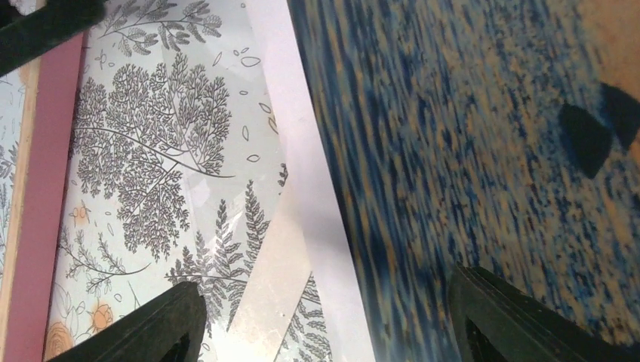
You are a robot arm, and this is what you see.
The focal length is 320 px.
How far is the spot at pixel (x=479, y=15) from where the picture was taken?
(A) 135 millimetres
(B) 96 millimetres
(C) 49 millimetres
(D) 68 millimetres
(B)
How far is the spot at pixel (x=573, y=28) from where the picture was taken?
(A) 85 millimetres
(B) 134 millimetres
(A)
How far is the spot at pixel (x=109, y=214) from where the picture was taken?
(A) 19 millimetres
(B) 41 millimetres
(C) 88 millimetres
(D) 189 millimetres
(D)
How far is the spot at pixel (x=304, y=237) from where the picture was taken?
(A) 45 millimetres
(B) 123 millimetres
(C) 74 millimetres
(B)
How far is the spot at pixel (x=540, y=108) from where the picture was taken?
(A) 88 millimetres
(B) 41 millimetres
(A)
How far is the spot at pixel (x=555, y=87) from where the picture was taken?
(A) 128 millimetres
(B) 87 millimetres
(B)
